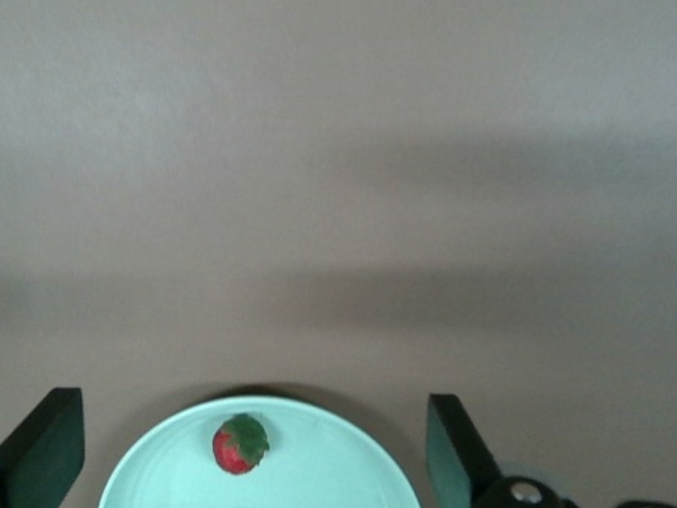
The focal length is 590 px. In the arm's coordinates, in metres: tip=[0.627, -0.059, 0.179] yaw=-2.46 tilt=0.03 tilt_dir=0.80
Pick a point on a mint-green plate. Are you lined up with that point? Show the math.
Mint-green plate: at (326, 496)
Where the gripper would land: (286, 280)
Offset right in the picture ≈ 0.022 m
Offset up in the picture ≈ -0.138 m
Picture right, in the arm's axes = (cos(yaw), sin(yaw)) = (cos(-2.46), sin(-2.46)) = (-0.777, -0.630)
Picture up, in the arm's axes = (-sin(yaw), cos(yaw)) = (0.630, -0.777)
Move = offset right × picture right + offset up × picture up = 0.022 × (-0.777, -0.630) + (-0.138) × (0.630, -0.777) = (-0.104, 0.093) m
New position = tip + move = (0.627, -0.059) + (-0.104, 0.093) = (0.523, 0.034) m
Length of the move = √((-0.104)² + 0.093²) = 0.140 m
Lined up (within 0.02 m)? 0.140 ≥ 0.02, so no
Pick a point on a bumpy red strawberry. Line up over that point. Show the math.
Bumpy red strawberry: at (238, 443)
Where the gripper would land: (286, 280)
Offset right in the picture ≈ -0.028 m
Offset up in the picture ≈ -0.088 m
Picture right, in the arm's axes = (cos(yaw), sin(yaw)) = (cos(-2.46), sin(-2.46)) = (-0.777, -0.630)
Picture up, in the arm's axes = (-sin(yaw), cos(yaw)) = (0.630, -0.777)
Move = offset right × picture right + offset up × picture up = -0.028 × (-0.777, -0.630) + (-0.088) × (0.630, -0.777) = (-0.034, 0.086) m
New position = tip + move = (0.627, -0.059) + (-0.034, 0.086) = (0.593, 0.027) m
Length of the move = √((-0.034)² + 0.086²) = 0.092 m
Lined up before the move (within 0.02 m)? 0.092 ≥ 0.02, so no
